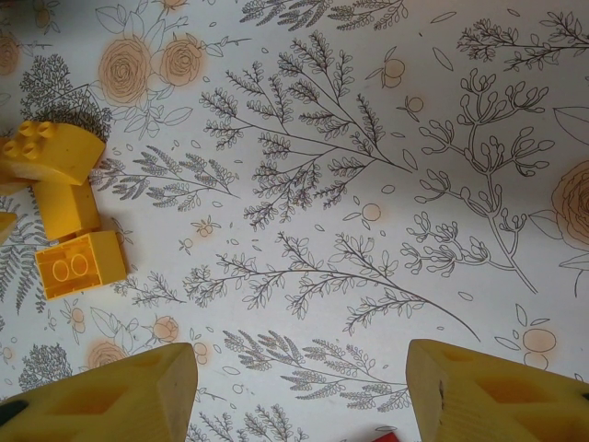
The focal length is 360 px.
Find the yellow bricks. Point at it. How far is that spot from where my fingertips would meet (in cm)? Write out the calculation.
Where the fingertips would meet: at (301, 357), depth: about 9.3 cm
Yellow bricks: at (81, 266), depth: about 21.5 cm
Ahead = object depth - fingertip depth = 21.5 - 9.3 = 12.2 cm
Right of the fingertips: about -13.1 cm
Down from the fingertips: about -0.8 cm
Straight-line distance = sqrt(ahead^2 + right^2 + down^2) = sqrt(12.2^2 + (-13.1)^2 + (-0.8)^2) = 17.9 cm
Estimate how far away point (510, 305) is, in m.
0.162
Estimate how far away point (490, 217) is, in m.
0.163
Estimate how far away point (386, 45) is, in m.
0.171
